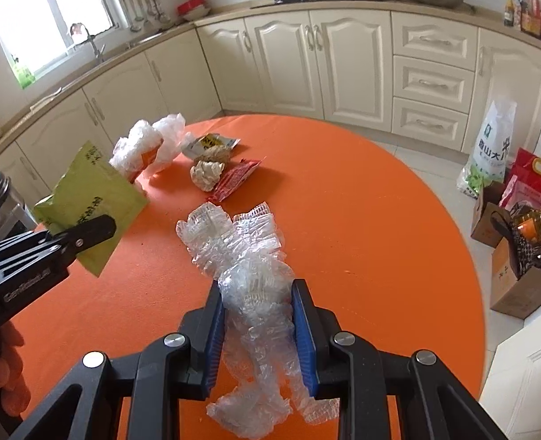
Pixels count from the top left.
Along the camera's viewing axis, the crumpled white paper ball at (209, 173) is 28 centimetres out.
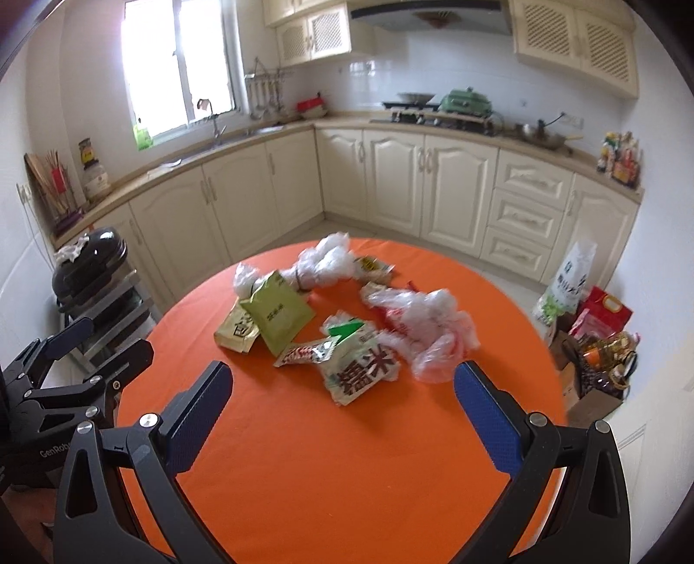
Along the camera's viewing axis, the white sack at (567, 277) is 88 centimetres out.
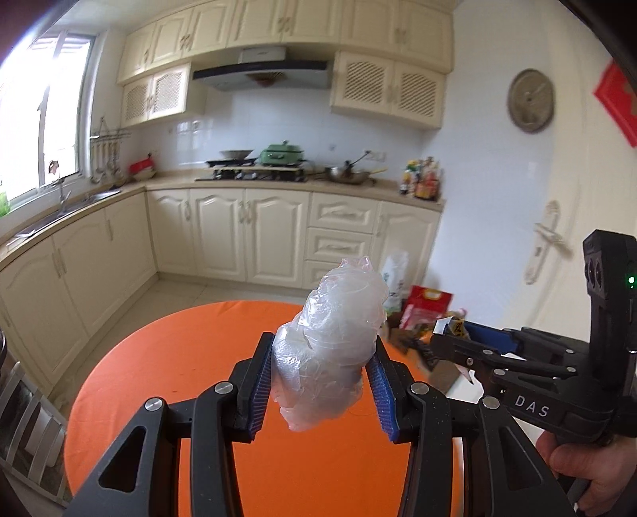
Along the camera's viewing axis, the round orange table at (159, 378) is 28 centimetres out.
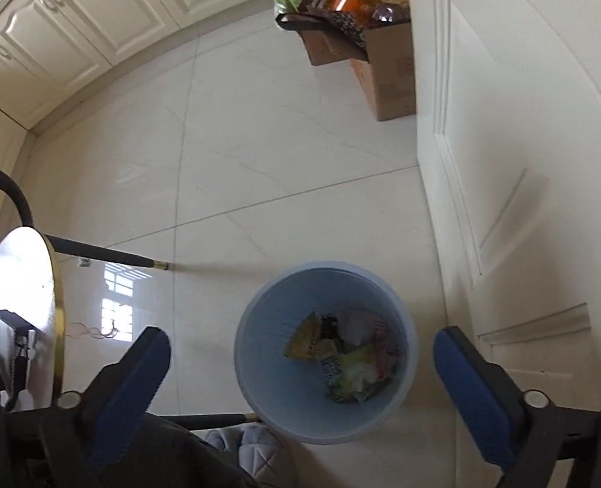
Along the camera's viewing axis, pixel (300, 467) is 61 centimetres out.
